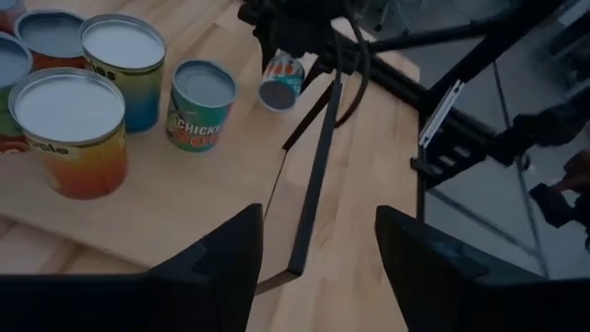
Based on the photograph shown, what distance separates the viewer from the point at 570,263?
2.18 m

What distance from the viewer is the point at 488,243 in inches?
74.83

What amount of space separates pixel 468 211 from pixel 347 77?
175.2 cm

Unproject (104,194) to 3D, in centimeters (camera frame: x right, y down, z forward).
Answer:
(-18.2, 2.4, 28.0)

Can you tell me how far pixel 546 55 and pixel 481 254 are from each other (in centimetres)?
637.7

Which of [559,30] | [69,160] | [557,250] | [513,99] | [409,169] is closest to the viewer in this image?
[69,160]

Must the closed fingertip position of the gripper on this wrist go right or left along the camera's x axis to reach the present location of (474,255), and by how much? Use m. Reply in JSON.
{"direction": "right", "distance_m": 0.031}

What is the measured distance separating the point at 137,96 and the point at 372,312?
0.38 m

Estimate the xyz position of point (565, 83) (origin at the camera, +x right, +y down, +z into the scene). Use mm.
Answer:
(4032, -1282, 4431)

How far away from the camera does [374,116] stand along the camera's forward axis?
62.0 cm

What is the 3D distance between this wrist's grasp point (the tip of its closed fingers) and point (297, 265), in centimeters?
5.5

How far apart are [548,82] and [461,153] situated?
15.414 ft

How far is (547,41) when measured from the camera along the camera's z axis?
15.974 ft

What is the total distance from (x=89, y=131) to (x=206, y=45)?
1.155 ft

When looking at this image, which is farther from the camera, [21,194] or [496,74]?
[496,74]

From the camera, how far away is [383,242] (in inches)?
3.88

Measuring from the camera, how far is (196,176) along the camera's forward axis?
33.7 centimetres

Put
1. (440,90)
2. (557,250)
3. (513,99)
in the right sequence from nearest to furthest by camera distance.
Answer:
(440,90), (557,250), (513,99)

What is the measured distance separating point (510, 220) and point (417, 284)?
256.4 centimetres

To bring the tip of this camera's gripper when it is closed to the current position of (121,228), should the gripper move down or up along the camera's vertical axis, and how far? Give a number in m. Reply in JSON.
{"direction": "down", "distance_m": 0.037}

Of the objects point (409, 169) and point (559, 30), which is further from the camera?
point (559, 30)

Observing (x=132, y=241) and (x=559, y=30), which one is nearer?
(x=132, y=241)

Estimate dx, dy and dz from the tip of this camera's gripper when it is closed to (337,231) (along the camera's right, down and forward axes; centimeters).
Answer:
(5.0, 7.3, 32.8)

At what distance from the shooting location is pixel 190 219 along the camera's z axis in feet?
1.02

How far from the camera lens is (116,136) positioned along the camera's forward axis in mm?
234

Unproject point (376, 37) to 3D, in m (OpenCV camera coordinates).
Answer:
(0.693, -1.146, 2.588)

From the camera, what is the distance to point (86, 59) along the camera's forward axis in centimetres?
25.7
